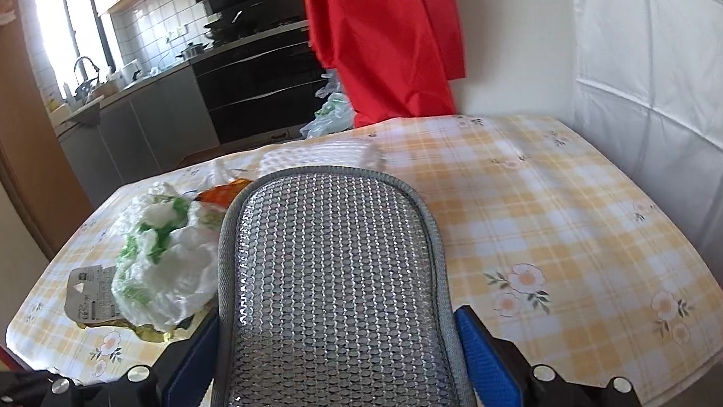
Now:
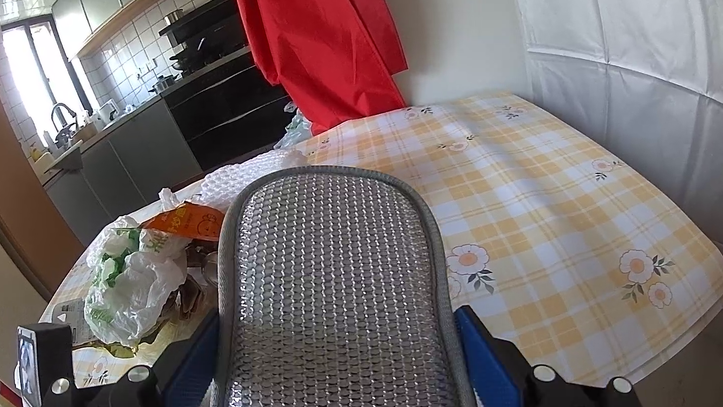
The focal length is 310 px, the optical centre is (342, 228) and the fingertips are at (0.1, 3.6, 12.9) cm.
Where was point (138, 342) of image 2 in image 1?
[175, 327]
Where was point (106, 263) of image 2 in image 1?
[146, 235]
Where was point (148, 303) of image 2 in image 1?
[199, 288]
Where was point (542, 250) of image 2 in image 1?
[588, 279]
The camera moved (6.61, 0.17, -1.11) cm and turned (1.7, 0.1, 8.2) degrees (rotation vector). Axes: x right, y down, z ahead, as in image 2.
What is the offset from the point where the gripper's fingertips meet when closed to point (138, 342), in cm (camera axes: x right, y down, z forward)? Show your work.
In image 1: (175, 327)
Lens distortion: too large to triangulate
Estimated depth ≈ 23.5 cm
Right of the camera ≈ -19.5 cm
Down from the camera ≈ 10.9 cm
Offset = (right, down, depth) - fingertips = (-19.5, 10.9, 23.5) - (0.1, 3.6, 12.9) = (-19.6, 7.3, 10.6) cm
Between the fingers? no
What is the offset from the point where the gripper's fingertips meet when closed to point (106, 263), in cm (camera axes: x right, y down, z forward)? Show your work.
In image 1: (146, 235)
Lens distortion: too large to triangulate
Estimated depth ≈ 23.6 cm
Right of the camera ≈ -23.0 cm
Down from the camera ≈ 3.4 cm
Offset = (right, down, depth) - fingertips = (-23.0, 3.4, 23.6) - (0.1, 3.6, 12.9) = (-23.1, -0.2, 10.7) cm
Between the fingers? no
